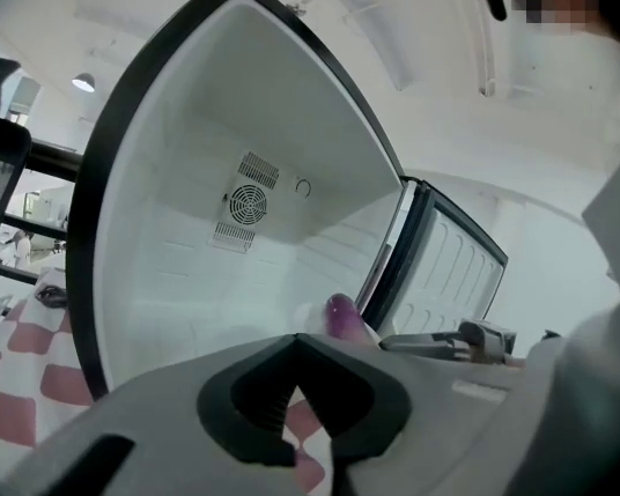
From where this photo was taken, how far away is the fan vent located at column 248, row 201 in inches? Roughly is fine. Just the number.
Answer:
14
Find the real distance, not the image one, between point column 448, row 291 and point column 236, row 370. Give it in inches. Roughly is fine. Just the number.
Answer:
19
If I drew a straight line from point column 301, row 204 to the fan vent located at column 248, row 201, how long would it be in inches? Roughly is fine. Just the number.
Answer:
6
Between point column 448, row 291 and point column 236, row 370, which is nearer the lens?
Answer:
point column 236, row 370
